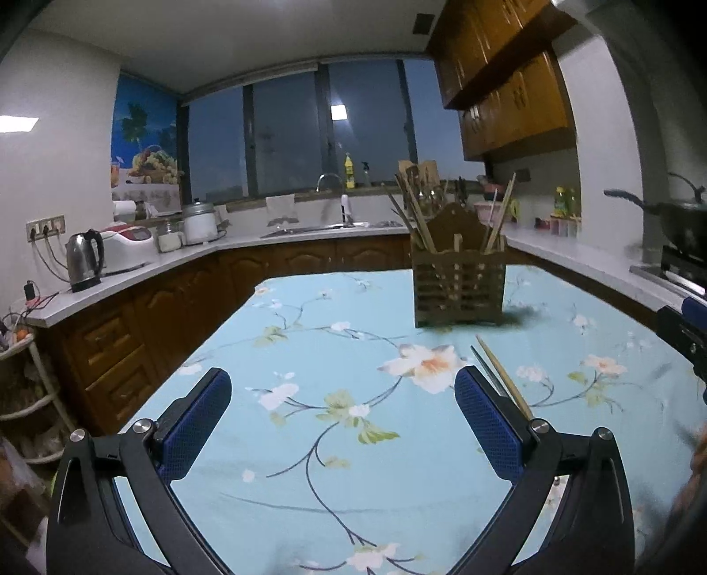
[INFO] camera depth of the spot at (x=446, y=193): 167.3cm.
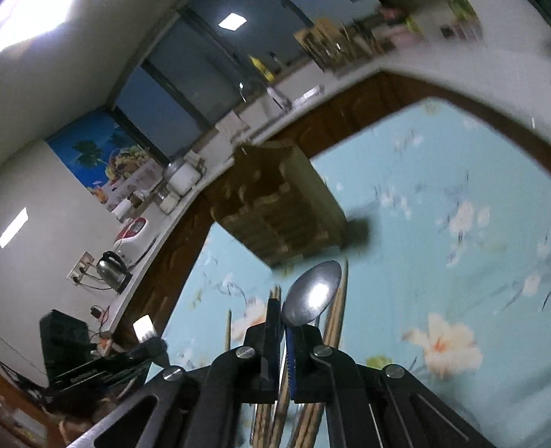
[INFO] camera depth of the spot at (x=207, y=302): 40.2cm.
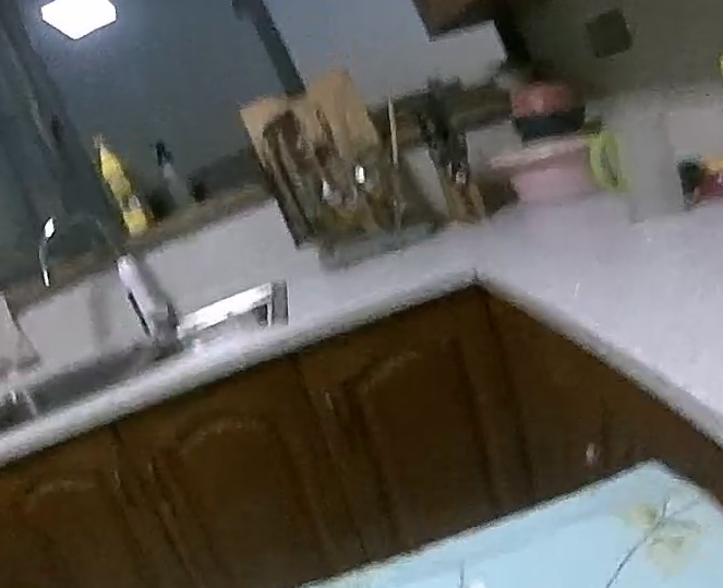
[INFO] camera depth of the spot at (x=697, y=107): 103.1cm.
